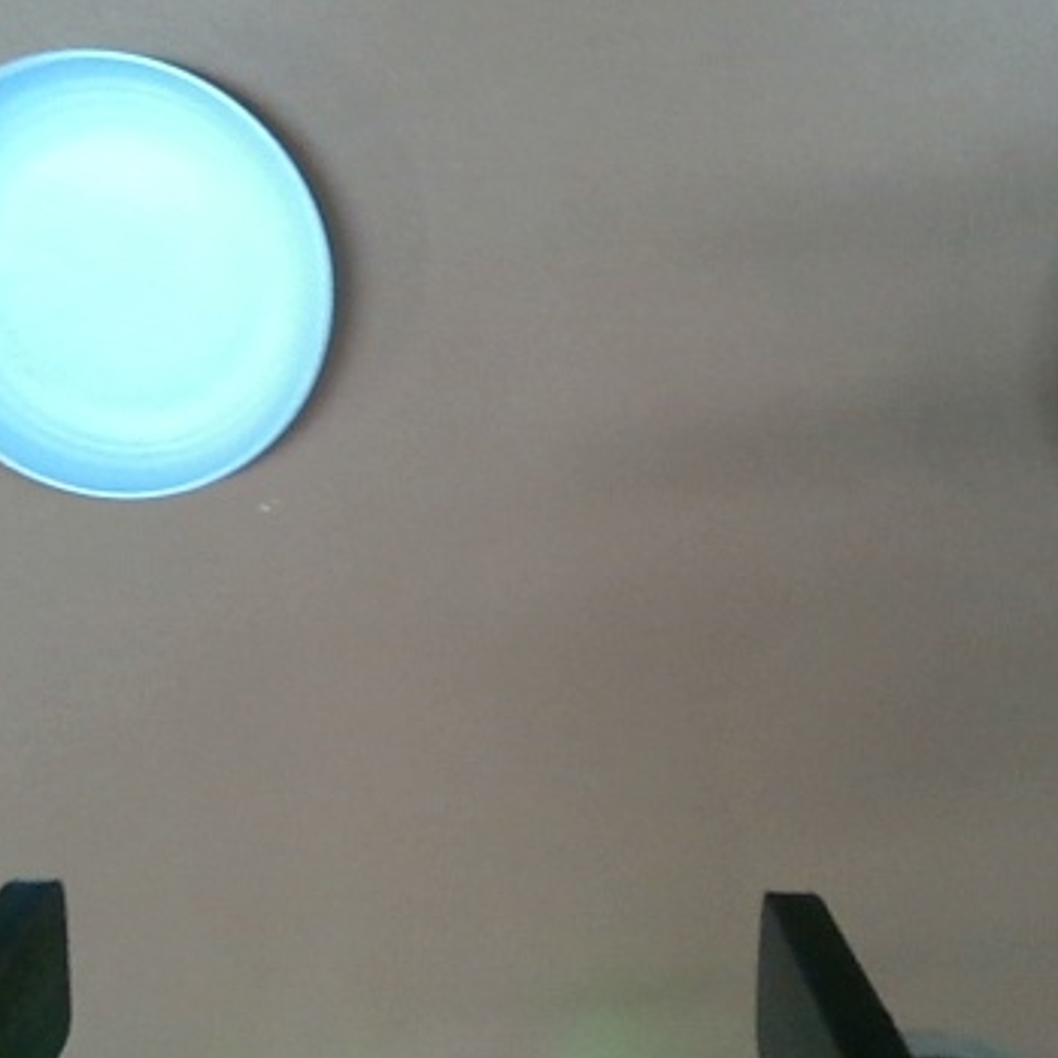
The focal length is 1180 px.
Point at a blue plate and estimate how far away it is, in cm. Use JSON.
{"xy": [104, 259], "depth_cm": 53.9}
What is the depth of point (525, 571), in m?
0.593
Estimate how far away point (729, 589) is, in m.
0.597
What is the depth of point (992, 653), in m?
0.610
